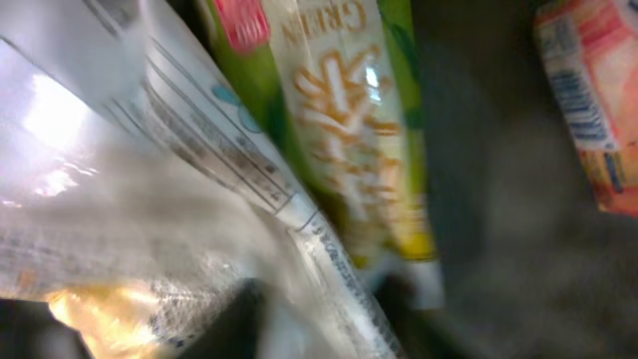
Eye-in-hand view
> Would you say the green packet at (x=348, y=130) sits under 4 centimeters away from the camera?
Nope.
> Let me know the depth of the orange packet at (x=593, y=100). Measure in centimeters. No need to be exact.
Close to 10 centimeters.
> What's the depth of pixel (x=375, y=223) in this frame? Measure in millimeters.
It's 100 millimeters away.
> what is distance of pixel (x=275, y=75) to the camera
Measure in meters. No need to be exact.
0.09 meters or so.
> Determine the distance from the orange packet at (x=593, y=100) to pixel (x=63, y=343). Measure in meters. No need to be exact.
0.22 meters
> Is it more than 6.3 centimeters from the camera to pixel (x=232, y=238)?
Yep.
